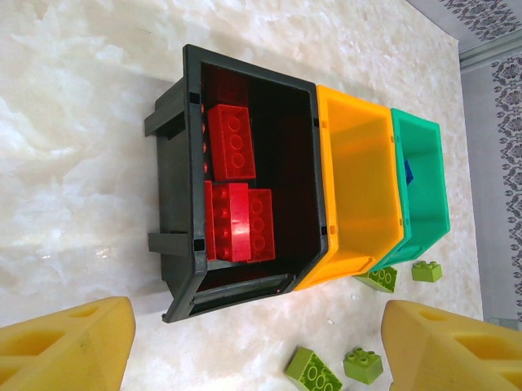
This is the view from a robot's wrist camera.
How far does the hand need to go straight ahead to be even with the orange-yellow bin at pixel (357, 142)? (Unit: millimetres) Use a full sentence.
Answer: Depth-wise, along the approach, the orange-yellow bin at pixel (357, 142) lies in front of the fingers by 286 millimetres.
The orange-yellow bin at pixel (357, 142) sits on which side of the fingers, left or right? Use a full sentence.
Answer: Relative to the gripper, the orange-yellow bin at pixel (357, 142) is on the right.
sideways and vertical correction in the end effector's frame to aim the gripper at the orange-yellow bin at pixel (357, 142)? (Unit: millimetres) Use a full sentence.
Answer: The alignment correction needed for the orange-yellow bin at pixel (357, 142) in the gripper's frame is 113 millimetres right and 30 millimetres down.
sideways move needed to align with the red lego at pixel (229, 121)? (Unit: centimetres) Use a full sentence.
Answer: For the fingers to line up with the red lego at pixel (229, 121), the hand should shift 2.5 centimetres left.
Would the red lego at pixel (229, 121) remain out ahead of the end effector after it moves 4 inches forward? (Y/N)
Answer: Y
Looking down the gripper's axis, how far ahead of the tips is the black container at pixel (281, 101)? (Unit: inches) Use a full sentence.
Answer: The gripper's remaining advance to be level with the black container at pixel (281, 101) is 8.3 inches.
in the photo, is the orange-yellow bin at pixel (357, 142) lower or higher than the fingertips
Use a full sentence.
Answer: The orange-yellow bin at pixel (357, 142) is higher in the photo.
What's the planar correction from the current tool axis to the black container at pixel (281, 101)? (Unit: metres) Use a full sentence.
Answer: The sideways and vertical offset from the gripper's axis to the black container at pixel (281, 101) is 0.020 metres right and 0.027 metres up.
